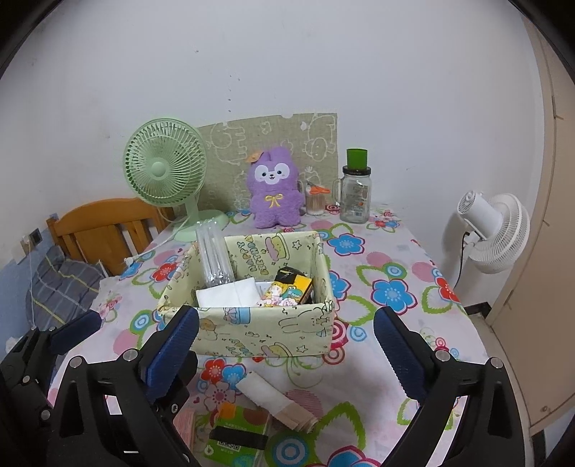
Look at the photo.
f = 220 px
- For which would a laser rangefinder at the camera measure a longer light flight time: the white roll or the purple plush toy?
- The purple plush toy
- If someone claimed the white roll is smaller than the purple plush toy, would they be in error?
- No
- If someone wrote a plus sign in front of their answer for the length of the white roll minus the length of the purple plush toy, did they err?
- Yes
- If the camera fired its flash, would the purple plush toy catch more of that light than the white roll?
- No
